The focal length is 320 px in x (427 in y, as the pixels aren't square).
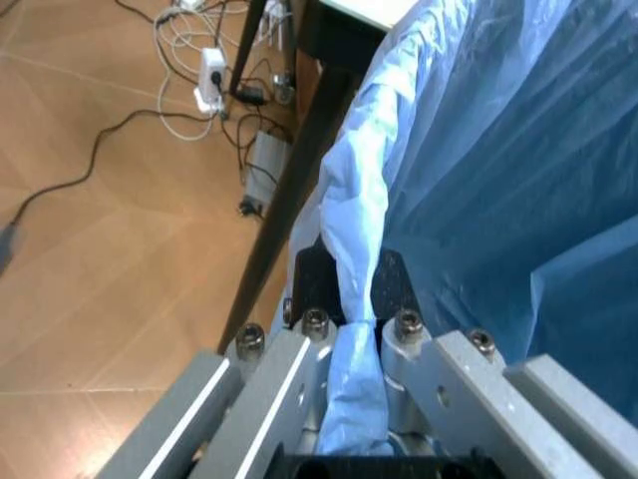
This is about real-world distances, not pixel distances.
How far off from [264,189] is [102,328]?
1.831ft

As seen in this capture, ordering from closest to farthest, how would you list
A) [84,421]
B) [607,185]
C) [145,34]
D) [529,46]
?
[529,46] → [607,185] → [84,421] → [145,34]

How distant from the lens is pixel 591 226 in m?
0.178

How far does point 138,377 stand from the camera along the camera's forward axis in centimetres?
76.5

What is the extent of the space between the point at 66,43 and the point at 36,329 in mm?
794

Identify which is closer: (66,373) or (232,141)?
(66,373)

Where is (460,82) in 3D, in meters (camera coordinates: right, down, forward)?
(0.072, -0.061, 0.163)

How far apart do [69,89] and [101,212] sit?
38.3cm

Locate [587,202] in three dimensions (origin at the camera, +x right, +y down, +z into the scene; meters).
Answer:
(0.147, -0.017, 0.175)

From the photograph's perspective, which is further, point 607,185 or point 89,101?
point 89,101

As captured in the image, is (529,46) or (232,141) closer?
(529,46)

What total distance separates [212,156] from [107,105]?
0.355m

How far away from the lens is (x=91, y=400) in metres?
0.712

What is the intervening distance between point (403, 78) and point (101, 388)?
85.3 centimetres

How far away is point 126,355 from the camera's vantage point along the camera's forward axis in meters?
0.775

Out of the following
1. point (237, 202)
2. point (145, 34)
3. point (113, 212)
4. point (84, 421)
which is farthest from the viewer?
point (145, 34)

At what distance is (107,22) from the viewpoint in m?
1.215

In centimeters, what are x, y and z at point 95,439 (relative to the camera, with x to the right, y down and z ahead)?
(-47.9, 31.7, 68.6)

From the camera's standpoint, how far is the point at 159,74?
1.207m

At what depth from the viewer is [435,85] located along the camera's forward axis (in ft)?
0.510

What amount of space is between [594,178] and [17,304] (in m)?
1.022

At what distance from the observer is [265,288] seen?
994 mm

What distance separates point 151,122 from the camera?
1.095 m
